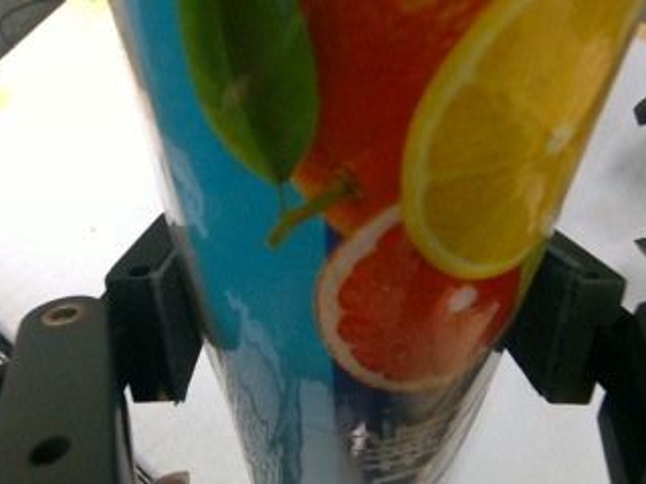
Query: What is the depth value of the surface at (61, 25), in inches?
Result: It's 14.1 inches away.
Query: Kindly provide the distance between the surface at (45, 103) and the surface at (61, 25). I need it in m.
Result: About 0.079 metres, straight-line.
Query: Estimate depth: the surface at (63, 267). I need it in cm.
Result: 28.9 centimetres.
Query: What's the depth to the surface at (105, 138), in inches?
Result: Looks like 12.7 inches.
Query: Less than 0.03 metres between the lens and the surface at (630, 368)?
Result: no
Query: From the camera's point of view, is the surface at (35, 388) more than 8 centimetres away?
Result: no
